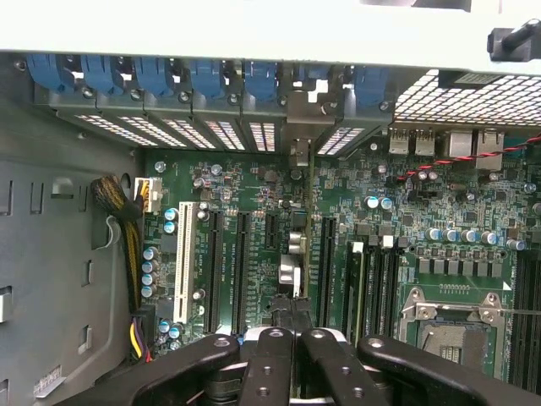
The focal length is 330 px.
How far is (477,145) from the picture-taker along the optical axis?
0.699 feet

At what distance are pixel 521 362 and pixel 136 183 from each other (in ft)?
1.00

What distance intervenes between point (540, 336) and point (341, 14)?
0.27 metres

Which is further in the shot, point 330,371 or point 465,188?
point 465,188

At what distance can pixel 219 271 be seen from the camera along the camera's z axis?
0.807ft

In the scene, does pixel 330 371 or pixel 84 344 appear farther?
pixel 84 344

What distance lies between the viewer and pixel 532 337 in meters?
0.24

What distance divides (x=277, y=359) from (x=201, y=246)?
0.16 meters

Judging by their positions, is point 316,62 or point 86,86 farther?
point 86,86

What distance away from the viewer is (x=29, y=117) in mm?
138

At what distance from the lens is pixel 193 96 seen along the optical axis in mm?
136

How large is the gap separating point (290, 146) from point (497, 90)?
4.12 inches

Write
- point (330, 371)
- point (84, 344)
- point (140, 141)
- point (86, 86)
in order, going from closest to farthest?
point (330, 371) < point (86, 86) < point (84, 344) < point (140, 141)

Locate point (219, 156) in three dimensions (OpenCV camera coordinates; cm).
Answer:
(-3.7, -3.8, 24.7)

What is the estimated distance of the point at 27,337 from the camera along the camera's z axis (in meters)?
0.14

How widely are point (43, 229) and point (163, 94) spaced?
8.5cm

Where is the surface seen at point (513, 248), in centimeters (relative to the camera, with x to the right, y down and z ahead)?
(17.7, 3.0, 23.9)

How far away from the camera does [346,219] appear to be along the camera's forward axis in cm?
24.4

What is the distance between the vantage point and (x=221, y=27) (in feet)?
0.31

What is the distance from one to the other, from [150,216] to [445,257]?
0.721 ft

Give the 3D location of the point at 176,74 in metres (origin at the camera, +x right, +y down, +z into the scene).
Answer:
(-0.037, -0.053, 0.132)

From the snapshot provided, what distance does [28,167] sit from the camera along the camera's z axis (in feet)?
0.46

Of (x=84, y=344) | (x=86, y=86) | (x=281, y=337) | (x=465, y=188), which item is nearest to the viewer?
(x=281, y=337)
